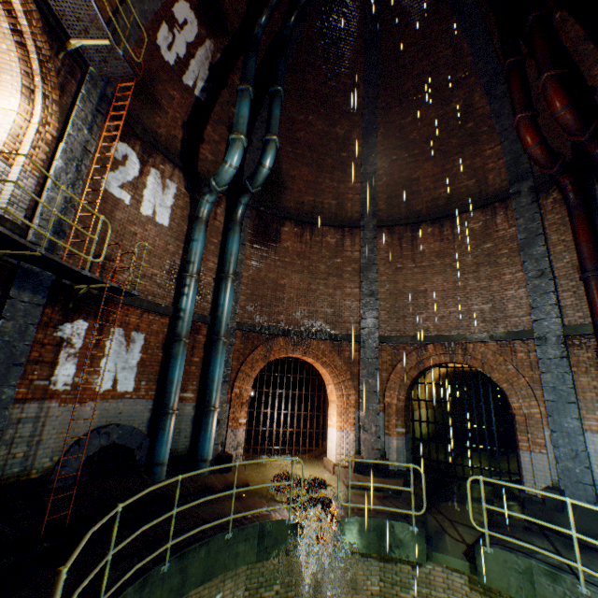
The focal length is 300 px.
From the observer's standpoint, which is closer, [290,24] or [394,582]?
[394,582]

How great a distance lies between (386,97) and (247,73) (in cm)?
621

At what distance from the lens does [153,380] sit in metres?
8.55

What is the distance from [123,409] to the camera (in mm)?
7824

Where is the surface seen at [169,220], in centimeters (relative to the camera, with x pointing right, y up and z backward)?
(-415, 253, -959)

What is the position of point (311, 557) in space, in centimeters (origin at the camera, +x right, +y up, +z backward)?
(29, -601, -696)

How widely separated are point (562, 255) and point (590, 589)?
26.0 feet

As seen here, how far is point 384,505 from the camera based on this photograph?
25.7 ft

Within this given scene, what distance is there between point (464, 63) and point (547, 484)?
1414cm

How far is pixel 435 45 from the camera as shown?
11.4m

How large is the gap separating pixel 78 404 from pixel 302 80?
45.2 ft

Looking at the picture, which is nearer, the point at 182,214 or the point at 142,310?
the point at 142,310

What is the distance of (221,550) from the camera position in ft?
18.8

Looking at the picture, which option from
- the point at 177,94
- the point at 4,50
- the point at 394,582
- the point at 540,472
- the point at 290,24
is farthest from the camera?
the point at 290,24

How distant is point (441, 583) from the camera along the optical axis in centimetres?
651

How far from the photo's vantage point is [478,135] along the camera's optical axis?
1143cm

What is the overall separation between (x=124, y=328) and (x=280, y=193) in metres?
8.17

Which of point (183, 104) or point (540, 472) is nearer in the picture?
point (540, 472)

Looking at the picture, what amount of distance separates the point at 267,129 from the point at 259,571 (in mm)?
12075

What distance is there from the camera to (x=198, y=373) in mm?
9578

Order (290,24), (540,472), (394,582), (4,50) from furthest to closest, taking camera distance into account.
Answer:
(290,24), (540,472), (394,582), (4,50)

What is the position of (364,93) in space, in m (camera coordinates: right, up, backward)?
(2.79, 8.68, -12.65)

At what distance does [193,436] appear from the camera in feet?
29.9
